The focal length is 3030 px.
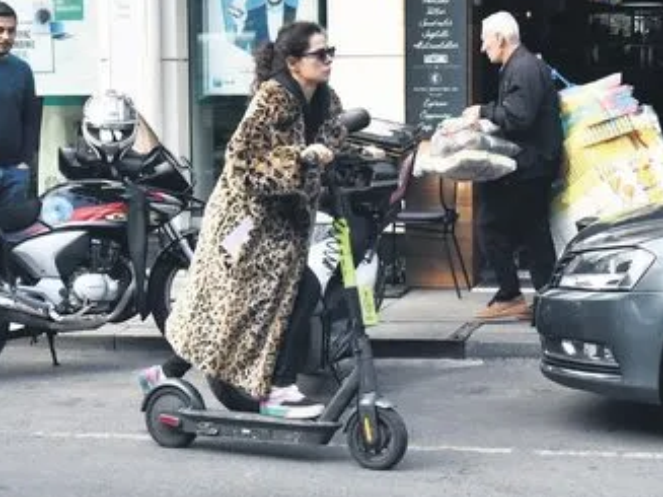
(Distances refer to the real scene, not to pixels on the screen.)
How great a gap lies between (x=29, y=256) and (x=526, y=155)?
130 inches

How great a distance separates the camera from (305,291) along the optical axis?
13.0 metres

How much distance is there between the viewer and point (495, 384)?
16.3 m

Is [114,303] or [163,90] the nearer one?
[114,303]

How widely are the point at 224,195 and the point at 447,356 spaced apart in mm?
5367

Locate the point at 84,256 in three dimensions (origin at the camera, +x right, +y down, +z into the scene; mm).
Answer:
(-1391, 46, 17025)

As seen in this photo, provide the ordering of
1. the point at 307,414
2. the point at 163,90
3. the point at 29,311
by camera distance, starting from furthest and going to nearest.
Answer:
the point at 163,90 → the point at 29,311 → the point at 307,414

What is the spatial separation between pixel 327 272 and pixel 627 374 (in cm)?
189

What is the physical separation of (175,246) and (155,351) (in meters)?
1.61

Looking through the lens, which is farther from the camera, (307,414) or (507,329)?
(507,329)

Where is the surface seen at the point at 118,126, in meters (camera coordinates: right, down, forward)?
(-1.23, -0.70, 17.43)

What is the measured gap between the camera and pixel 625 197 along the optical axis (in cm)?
1852

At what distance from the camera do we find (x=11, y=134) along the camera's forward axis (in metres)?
18.4

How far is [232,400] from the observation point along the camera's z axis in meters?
13.3

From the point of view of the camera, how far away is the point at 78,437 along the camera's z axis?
14.0m

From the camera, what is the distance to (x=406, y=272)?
21691 millimetres

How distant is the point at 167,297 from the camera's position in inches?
684

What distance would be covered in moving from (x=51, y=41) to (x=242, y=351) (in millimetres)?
11502

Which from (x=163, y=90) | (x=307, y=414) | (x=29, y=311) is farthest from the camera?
(x=163, y=90)

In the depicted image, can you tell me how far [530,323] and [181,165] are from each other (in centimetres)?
259

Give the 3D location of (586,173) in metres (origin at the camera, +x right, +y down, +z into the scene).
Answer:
(1.58, -0.46, 18.77)

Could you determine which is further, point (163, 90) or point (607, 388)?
point (163, 90)

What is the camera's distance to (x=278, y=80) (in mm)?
12496
